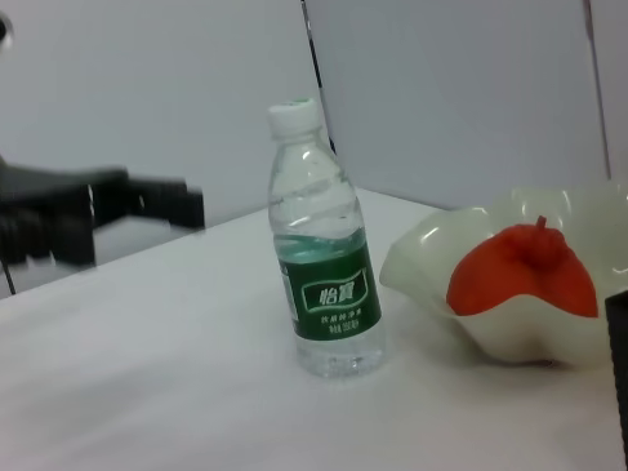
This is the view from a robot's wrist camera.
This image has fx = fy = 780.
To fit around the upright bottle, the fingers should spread 58mm.
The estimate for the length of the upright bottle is 177mm.
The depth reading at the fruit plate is 565mm.
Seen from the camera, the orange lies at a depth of 461mm.
